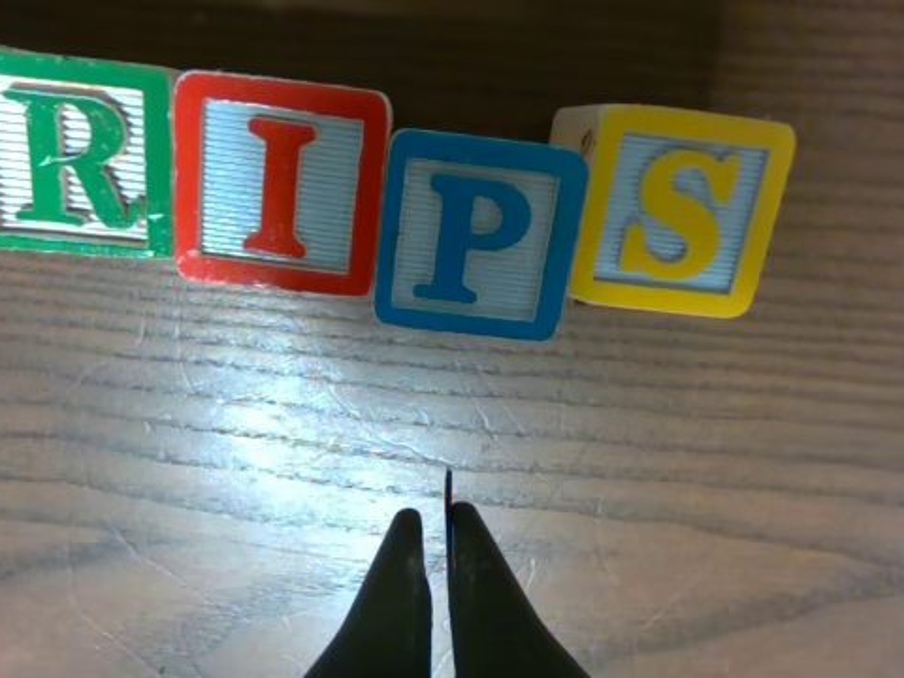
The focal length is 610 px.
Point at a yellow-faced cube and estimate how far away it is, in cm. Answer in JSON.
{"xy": [688, 166], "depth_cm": 9.0}
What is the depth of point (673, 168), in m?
0.090
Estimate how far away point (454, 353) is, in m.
0.130
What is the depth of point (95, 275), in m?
0.124
